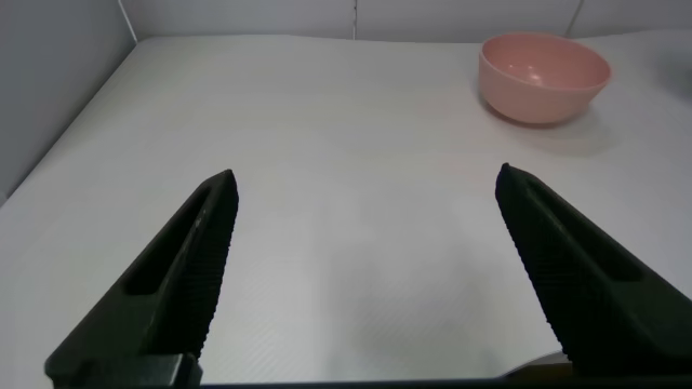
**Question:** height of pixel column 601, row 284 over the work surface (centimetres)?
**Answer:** Pixel column 601, row 284 is 18.9 centimeters above the work surface.

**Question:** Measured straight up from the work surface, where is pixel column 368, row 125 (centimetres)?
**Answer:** Pixel column 368, row 125 is 0.0 centimeters above the work surface.

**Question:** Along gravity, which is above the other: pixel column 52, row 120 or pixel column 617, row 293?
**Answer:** Of pixel column 52, row 120 and pixel column 617, row 293, pixel column 617, row 293 is higher.

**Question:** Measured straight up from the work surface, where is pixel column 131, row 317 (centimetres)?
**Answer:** Relative to the work surface, the height of pixel column 131, row 317 is 18.8 centimeters.

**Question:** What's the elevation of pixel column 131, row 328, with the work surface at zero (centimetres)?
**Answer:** Measured up from the work surface, pixel column 131, row 328 is at 18.9 centimeters.

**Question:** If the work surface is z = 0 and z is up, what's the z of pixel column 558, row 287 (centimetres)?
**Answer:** Pixel column 558, row 287 is 17.5 centimeters above the work surface.

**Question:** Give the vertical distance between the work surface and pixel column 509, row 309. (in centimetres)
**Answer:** Pixel column 509, row 309 is 0.0 centimeters above the work surface.

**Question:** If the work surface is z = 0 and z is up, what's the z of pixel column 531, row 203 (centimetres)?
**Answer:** Relative to the work surface, the height of pixel column 531, row 203 is 18.1 centimeters.

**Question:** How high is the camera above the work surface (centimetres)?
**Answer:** The lens's height over the work surface is 25.5 centimeters.

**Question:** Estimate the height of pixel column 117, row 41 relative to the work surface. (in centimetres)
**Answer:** Pixel column 117, row 41 is 2.1 centimeters above the work surface.

